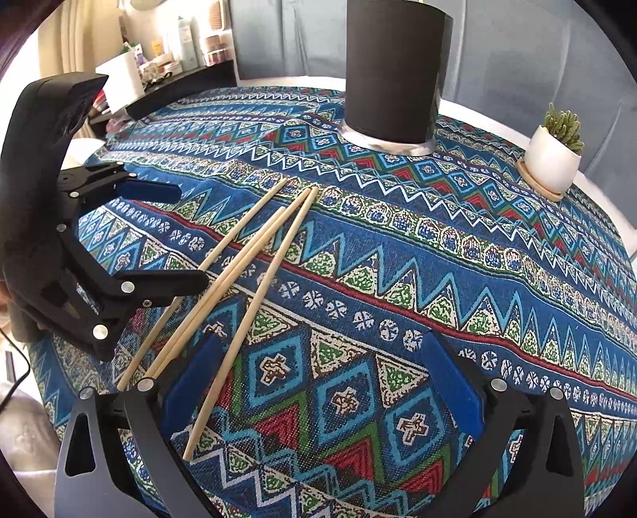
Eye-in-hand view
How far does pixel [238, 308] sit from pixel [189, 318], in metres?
0.03 m
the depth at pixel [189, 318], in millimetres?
120 mm
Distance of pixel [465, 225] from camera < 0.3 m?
yes
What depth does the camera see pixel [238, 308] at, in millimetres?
128 mm
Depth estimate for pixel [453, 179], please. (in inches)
8 in
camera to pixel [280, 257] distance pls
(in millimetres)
146 mm
